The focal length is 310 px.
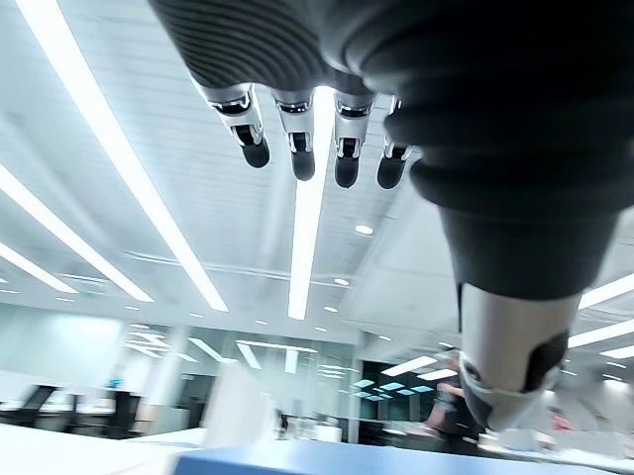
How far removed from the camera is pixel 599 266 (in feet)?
0.23

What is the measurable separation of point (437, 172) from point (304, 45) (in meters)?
0.04

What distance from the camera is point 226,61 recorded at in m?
0.08

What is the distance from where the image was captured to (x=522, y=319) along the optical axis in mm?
72

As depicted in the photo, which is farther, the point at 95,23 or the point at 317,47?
the point at 95,23

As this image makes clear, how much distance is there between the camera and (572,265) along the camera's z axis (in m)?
0.07

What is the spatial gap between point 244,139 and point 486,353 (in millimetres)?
131

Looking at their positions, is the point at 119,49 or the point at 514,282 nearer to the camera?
the point at 514,282

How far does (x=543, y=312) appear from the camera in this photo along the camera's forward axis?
7.0 cm

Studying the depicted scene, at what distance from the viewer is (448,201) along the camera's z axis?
0.07 meters

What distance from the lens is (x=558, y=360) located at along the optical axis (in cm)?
8.0

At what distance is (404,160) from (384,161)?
1.2cm

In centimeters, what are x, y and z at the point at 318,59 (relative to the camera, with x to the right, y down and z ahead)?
(-0.1, -5.0, 8.0)

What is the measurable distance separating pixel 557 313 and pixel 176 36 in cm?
10.7

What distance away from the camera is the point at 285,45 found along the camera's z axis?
2.85 inches

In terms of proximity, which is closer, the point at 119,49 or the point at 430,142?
the point at 430,142

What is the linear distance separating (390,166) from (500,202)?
113 millimetres

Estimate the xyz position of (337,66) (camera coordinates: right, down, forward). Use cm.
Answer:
(0.3, -4.3, 7.2)

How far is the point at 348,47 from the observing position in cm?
6.1

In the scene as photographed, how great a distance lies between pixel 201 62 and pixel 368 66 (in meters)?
0.04

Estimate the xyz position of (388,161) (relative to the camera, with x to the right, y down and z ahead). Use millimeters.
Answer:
(35, -50, 166)

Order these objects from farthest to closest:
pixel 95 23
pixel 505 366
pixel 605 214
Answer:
pixel 95 23
pixel 505 366
pixel 605 214

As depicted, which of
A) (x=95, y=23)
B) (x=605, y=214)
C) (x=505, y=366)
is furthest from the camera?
(x=95, y=23)
